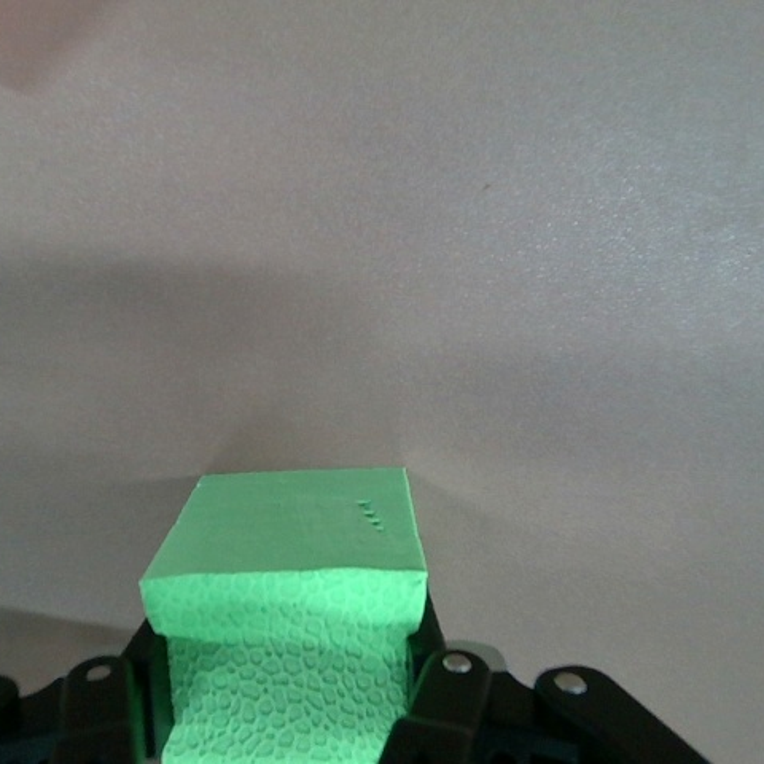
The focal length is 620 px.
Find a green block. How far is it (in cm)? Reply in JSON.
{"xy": [285, 584], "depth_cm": 11.9}
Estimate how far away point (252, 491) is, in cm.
16.4
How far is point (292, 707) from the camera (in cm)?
12.2
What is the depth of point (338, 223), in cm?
16.9
